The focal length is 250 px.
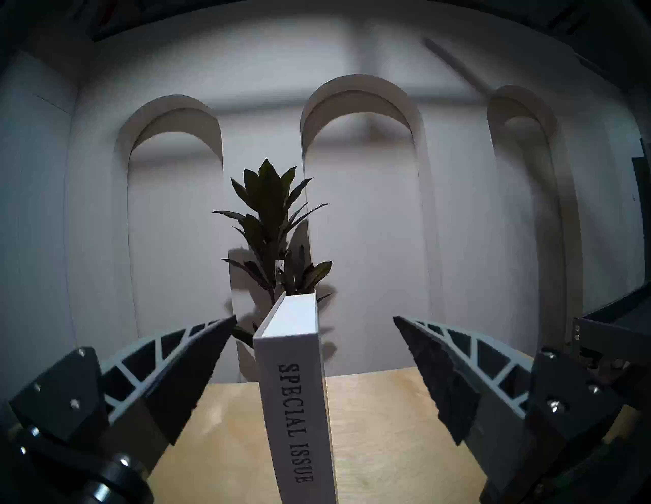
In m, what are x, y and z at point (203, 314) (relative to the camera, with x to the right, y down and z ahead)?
(-0.778, 0.429, 1.613)

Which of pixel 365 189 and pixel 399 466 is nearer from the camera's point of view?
pixel 399 466

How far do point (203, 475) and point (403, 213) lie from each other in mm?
1680

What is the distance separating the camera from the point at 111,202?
1445mm

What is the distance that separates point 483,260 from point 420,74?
1308 mm

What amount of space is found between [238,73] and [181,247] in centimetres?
121.9

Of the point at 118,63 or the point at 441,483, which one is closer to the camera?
the point at 441,483

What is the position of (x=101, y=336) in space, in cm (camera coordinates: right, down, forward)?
(-145.8, 57.7, 141.8)

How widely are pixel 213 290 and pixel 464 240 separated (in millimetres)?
1660

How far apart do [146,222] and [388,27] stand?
87.20 inches

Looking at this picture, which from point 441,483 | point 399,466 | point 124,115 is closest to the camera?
point 441,483

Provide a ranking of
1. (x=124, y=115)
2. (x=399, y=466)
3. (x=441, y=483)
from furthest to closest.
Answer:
(x=124, y=115)
(x=399, y=466)
(x=441, y=483)

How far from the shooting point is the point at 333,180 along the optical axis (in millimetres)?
1678

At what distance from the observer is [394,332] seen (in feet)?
5.46

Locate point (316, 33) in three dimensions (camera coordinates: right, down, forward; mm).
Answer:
(-18, -1487, 1498)

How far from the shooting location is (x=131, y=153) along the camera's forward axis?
1.63 metres

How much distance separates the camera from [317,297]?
5.455 feet

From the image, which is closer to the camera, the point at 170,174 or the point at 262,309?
the point at 262,309

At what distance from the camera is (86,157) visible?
142.5cm

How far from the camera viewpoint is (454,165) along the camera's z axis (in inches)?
59.14

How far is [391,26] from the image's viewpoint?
151.4 centimetres

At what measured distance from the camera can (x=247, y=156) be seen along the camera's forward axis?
1.47 meters

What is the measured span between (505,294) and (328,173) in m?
1.44
